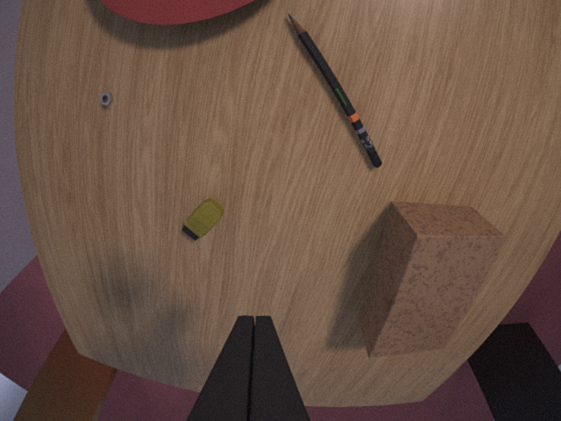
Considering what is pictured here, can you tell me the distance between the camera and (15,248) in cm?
43.4

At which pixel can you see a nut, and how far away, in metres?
[103,98], 0.177 metres

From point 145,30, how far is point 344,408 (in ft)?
7.620

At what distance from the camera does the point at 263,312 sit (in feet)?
0.911

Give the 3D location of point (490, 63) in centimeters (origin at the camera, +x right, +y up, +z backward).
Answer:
(17.5, 12.2, -16.1)

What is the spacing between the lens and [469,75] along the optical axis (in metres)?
0.168

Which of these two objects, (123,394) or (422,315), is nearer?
(422,315)

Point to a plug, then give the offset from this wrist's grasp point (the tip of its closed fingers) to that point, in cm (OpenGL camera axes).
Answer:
(202, 218), offset (-5.2, 4.0, -10.7)

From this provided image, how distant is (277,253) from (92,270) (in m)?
0.214

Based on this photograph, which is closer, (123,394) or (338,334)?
(338,334)

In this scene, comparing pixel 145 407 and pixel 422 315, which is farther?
pixel 145 407

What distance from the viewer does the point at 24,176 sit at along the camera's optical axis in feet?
0.680

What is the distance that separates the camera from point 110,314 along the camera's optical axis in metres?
0.293

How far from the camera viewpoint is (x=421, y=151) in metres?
0.199

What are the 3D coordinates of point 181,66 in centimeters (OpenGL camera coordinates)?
(-7.1, 10.4, -17.2)

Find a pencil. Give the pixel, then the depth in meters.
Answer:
(337,92), 0.175 meters

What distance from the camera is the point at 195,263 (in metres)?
0.249

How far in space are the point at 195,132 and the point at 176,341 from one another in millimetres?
261

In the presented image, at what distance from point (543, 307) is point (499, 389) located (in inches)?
31.05

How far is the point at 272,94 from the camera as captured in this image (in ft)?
0.599
